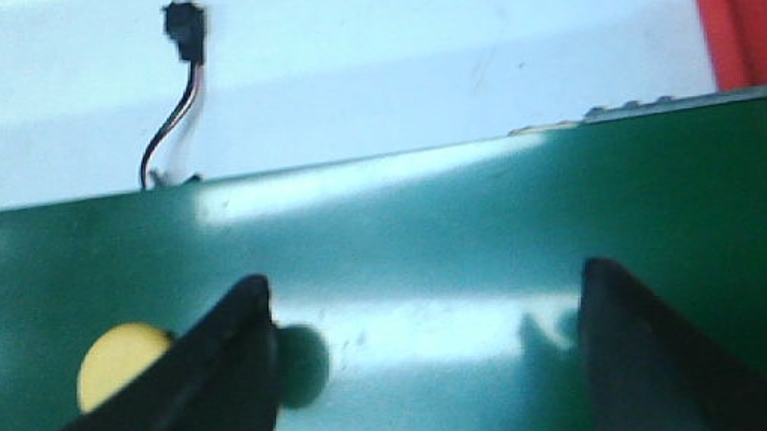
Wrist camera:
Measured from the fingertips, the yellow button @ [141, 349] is 20 centimetres away.
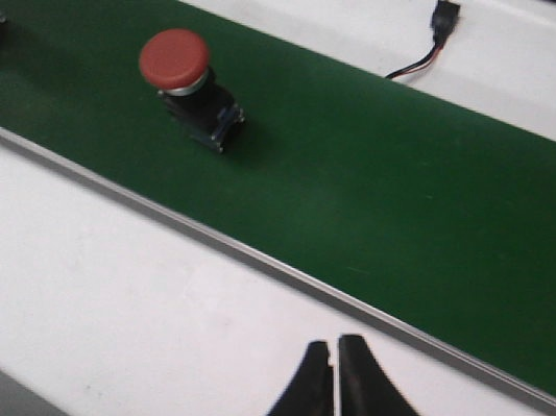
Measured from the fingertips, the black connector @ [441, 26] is 38 centimetres away.
